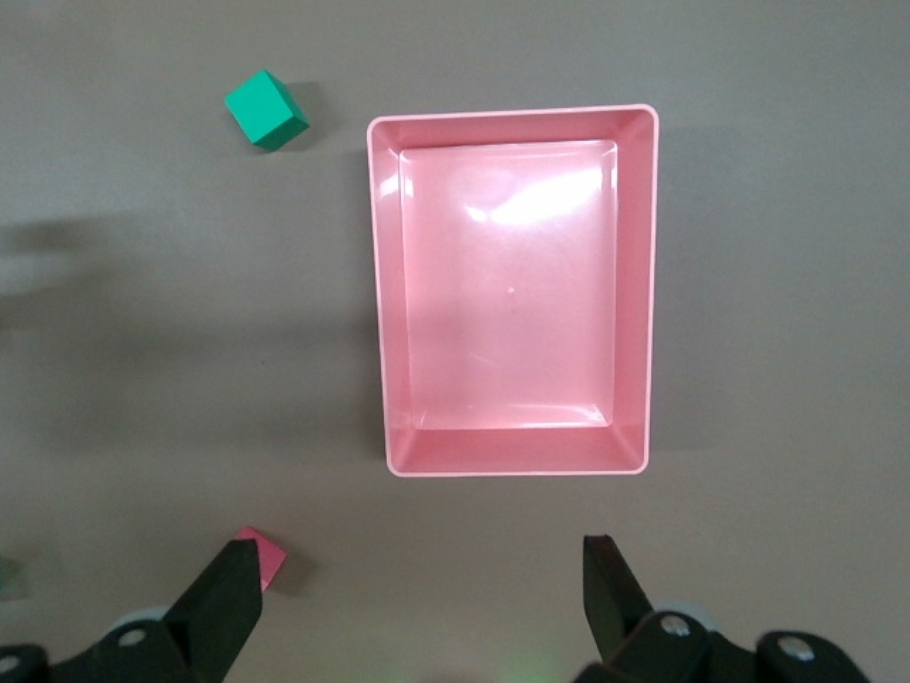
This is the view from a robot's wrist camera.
From the end effector's own viewpoint, up or down to point at the pink tray near (514,216)?
Answer: Up, as the camera sees it.
What's the along-axis gap between the gripper tips and the pink tray near (514,216) in centimetres?
Answer: 41.9 cm more.
To center the gripper on the pink tray near (514,216), go left or right?
Answer: Right, that's it.
